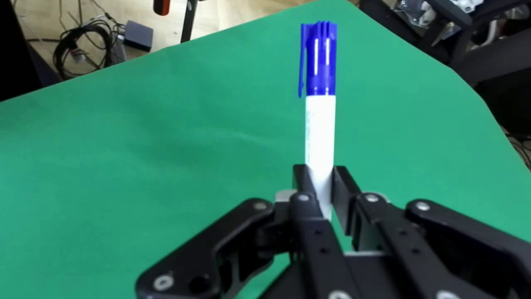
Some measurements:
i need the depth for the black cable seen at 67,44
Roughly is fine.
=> about 121 centimetres
